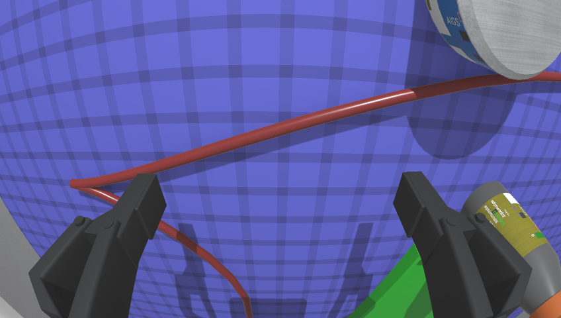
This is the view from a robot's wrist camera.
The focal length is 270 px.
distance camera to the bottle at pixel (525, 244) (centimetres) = 11.1
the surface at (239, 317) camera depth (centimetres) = 25.4
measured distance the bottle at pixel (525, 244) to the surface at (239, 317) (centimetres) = 26.6
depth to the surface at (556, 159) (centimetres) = 15.1
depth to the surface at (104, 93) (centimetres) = 12.3
